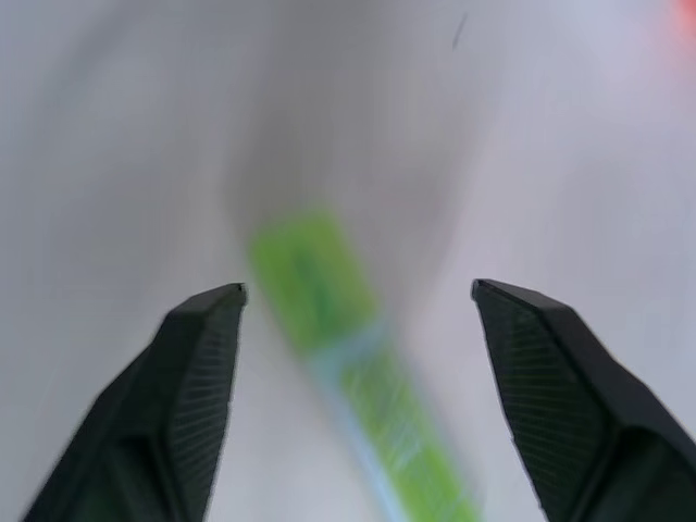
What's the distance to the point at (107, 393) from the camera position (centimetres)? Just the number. 6.4
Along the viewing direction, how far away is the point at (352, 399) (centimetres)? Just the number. 12.0
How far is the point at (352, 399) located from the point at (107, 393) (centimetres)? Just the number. 7.1
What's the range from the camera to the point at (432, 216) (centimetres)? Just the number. 14.6
